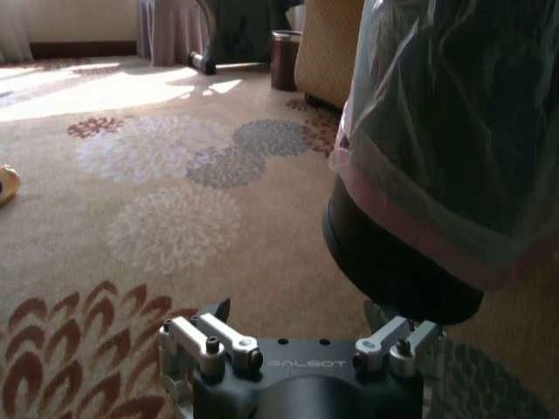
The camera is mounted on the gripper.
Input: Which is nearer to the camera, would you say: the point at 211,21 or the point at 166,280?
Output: The closer one is the point at 166,280.
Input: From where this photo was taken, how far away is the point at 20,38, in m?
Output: Close to 2.14 metres.
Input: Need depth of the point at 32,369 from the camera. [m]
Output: It's roughly 0.45 metres from the lens.
